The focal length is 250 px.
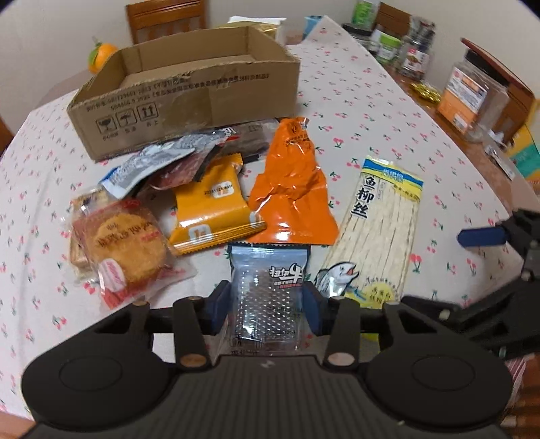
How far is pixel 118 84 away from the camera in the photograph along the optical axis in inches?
12.41

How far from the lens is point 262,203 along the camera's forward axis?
19.6cm

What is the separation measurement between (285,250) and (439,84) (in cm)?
130.0

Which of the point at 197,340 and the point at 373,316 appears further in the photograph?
the point at 373,316

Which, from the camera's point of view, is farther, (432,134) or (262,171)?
(432,134)

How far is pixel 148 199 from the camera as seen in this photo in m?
0.21

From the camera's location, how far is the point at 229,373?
0.05 meters

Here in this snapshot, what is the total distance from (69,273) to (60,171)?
15.7cm

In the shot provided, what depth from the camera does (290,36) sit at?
524 millimetres

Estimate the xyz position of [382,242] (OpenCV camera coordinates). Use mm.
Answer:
(96, 13, 194)

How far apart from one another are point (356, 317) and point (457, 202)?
24.1cm

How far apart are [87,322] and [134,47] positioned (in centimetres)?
43.4

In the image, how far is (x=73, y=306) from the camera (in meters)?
0.15

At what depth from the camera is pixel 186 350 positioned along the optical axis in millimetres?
64

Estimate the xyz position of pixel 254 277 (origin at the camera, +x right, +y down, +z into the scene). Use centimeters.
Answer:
(-0.7, 3.0, 14.6)

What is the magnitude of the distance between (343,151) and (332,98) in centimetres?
12.4

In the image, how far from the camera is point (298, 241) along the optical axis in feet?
0.62

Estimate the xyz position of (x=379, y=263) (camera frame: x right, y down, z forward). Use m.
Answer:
(0.088, 0.029, 0.183)

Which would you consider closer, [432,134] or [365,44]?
[432,134]

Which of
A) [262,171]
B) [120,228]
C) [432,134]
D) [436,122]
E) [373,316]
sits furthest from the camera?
[436,122]

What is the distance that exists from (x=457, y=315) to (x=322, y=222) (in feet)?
0.41

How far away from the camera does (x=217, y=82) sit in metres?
0.21

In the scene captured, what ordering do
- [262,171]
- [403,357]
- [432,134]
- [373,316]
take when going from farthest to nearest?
1. [432,134]
2. [262,171]
3. [373,316]
4. [403,357]
